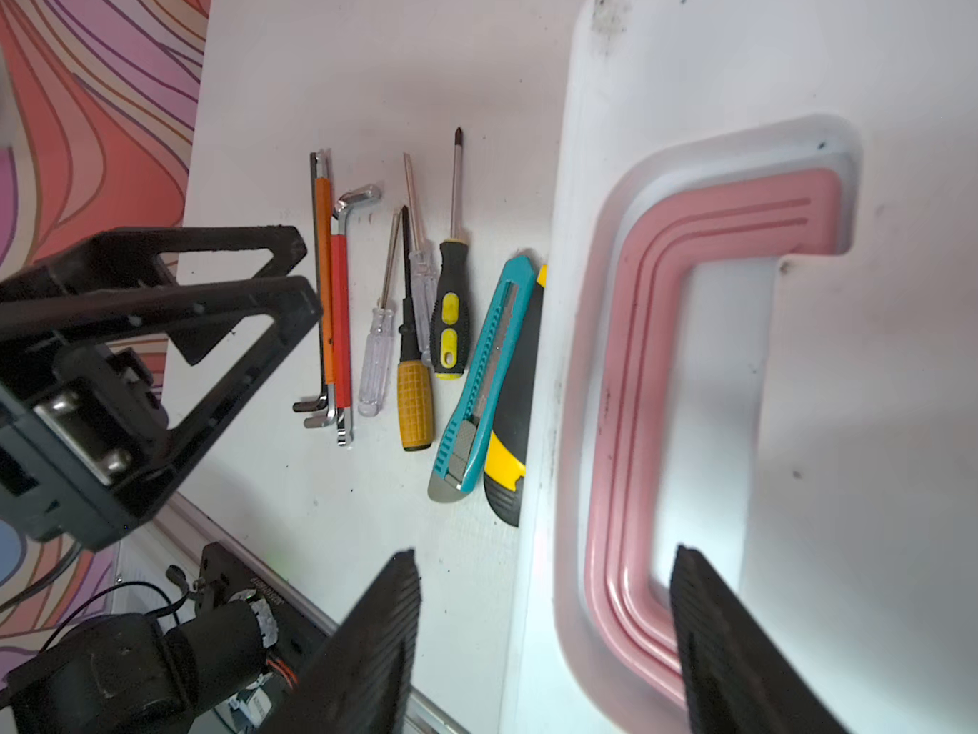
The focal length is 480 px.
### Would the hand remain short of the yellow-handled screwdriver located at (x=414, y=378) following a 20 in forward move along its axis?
No.

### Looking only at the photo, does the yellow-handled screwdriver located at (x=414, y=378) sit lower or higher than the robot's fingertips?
Higher.

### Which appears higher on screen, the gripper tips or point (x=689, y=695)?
The gripper tips.

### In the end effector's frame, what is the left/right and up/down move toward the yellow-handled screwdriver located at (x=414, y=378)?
Left: 3.1 in, then down: 3.9 in.

